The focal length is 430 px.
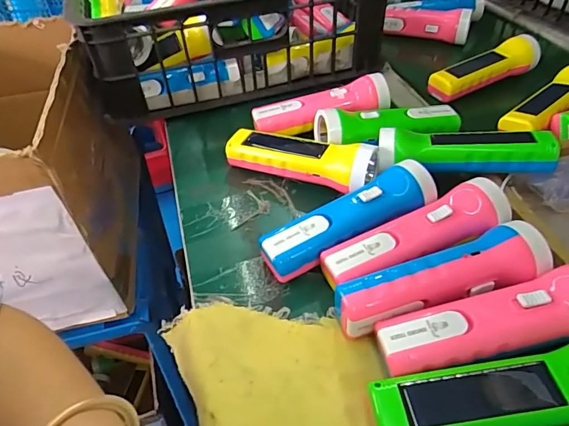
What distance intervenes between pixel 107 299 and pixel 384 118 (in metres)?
0.39

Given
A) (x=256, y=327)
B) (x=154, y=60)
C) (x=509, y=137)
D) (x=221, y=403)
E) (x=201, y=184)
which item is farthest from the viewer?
(x=154, y=60)

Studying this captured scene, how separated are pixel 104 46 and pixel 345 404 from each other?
45.1 centimetres

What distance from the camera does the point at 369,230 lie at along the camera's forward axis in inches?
14.39

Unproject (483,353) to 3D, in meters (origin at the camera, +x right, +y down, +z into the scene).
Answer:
(0.131, 0.092, 0.282)

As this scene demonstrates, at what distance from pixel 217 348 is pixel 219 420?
0.05 m

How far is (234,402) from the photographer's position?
297 millimetres

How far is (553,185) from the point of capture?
0.40 m

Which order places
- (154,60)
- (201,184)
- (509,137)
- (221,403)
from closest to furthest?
1. (221,403)
2. (509,137)
3. (201,184)
4. (154,60)

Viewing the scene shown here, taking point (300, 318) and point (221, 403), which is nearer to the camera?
point (221, 403)

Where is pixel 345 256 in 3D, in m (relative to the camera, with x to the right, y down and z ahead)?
(0.048, 0.035, 0.344)

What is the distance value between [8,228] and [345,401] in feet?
1.17

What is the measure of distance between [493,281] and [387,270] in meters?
0.08

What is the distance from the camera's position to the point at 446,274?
1.037 ft

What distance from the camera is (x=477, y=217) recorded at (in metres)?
0.35

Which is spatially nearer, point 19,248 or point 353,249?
point 353,249

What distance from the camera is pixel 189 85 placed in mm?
557

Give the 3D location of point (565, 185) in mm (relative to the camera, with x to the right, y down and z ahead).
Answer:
(259, -25, 397)

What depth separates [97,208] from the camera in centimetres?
49.4

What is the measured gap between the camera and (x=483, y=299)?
0.993 feet

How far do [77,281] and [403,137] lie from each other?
1.270ft

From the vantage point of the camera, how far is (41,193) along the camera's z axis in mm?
407
